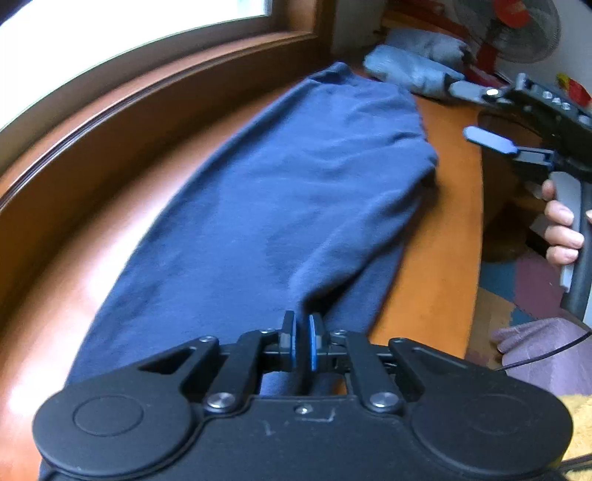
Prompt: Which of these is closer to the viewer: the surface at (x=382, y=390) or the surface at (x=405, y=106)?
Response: the surface at (x=382, y=390)

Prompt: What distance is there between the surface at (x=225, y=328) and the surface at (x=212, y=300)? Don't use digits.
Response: three centimetres

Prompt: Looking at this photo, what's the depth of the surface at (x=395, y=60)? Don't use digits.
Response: fifty-three centimetres

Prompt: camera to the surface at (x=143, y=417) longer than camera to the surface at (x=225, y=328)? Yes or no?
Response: no

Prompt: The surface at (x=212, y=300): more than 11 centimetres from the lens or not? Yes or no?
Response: yes

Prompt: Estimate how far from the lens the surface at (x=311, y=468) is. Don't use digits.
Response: four centimetres

